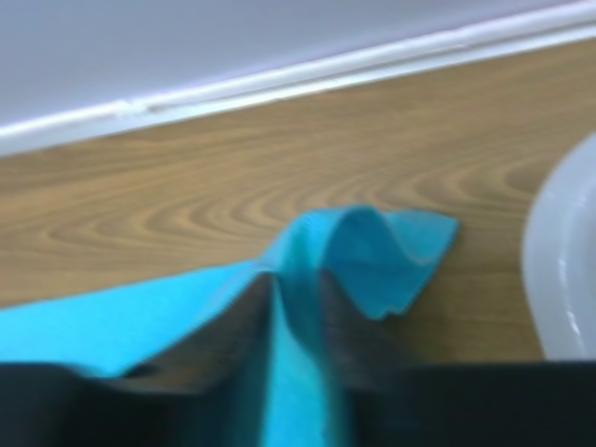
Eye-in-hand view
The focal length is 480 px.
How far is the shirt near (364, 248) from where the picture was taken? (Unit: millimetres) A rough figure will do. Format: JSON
{"answer_mm": 180}
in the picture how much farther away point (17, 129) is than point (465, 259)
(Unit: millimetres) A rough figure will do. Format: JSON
{"answer_mm": 155}
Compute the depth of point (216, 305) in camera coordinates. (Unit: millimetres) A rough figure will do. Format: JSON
{"answer_mm": 266}
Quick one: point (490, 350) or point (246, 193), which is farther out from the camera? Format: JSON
{"answer": "point (246, 193)"}
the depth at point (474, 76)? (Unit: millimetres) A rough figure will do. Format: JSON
{"answer_mm": 228}
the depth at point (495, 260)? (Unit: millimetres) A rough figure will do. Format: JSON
{"answer_mm": 215}
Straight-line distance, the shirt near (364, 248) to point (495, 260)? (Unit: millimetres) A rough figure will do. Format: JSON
{"answer_mm": 75}
